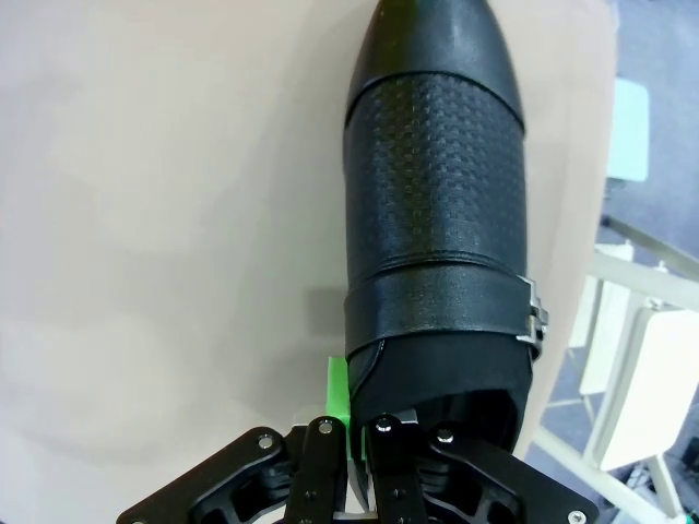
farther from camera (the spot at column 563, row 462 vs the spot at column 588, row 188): spot at column 563, row 462
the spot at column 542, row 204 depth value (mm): 193
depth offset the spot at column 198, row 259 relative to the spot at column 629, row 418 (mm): -306
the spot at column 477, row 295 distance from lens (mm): 114
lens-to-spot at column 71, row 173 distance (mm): 184
